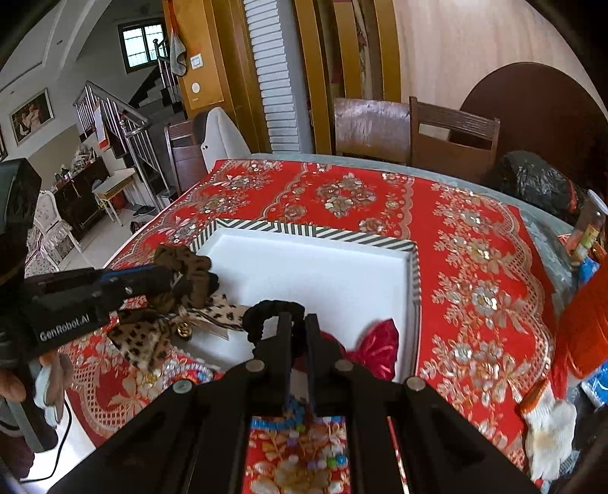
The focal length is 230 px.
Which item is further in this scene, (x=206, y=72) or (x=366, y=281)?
(x=206, y=72)

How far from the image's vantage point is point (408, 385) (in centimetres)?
6.6

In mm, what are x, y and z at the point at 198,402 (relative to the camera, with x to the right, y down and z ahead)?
(-32, 48, 64)

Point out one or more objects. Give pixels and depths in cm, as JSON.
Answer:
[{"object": "black scrunchie", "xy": [265, 310], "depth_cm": 14.1}]

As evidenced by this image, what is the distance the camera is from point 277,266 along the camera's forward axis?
1.100 ft

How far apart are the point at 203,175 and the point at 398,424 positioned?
4.038ft

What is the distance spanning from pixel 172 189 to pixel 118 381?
236.7 cm

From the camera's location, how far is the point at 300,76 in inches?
36.73

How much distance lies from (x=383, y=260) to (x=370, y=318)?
9.7cm

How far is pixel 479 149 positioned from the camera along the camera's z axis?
1.978ft

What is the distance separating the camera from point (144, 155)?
1.859 meters

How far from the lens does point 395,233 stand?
0.358m

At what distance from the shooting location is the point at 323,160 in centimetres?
60.2

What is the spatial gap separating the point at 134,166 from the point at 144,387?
2.675 metres

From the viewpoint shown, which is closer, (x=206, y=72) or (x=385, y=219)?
(x=385, y=219)

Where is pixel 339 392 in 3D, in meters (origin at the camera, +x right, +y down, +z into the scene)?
(0.016, 0.046, 0.071)

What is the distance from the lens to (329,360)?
8.8 centimetres
